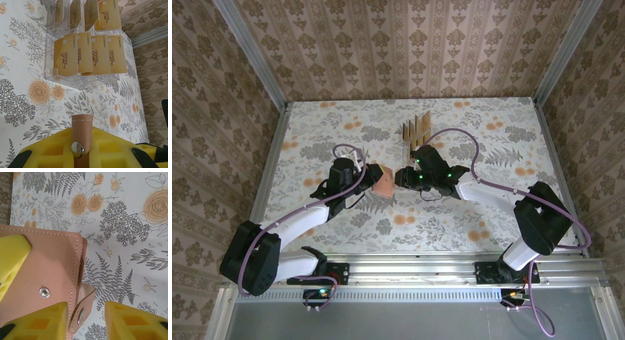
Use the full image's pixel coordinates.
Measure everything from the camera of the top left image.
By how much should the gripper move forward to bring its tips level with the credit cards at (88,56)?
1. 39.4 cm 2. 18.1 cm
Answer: 2
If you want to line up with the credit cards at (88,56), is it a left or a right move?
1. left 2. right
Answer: 2
